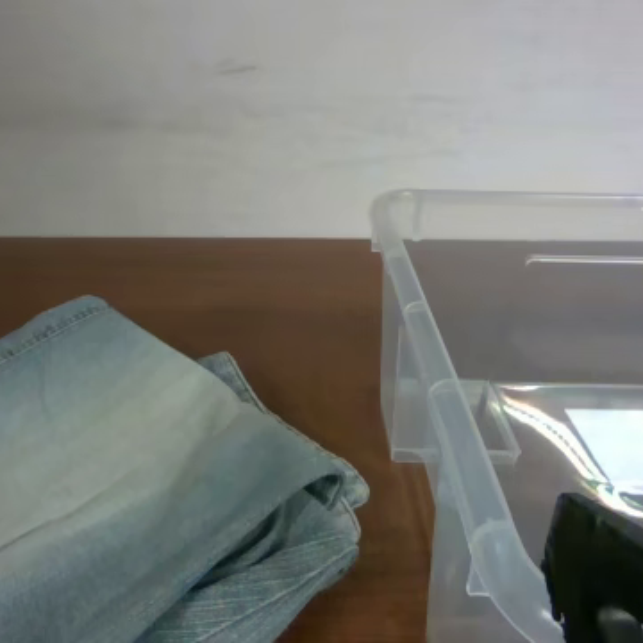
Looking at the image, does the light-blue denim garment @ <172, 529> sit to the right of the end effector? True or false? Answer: False.
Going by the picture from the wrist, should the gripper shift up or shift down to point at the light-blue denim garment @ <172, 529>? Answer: down
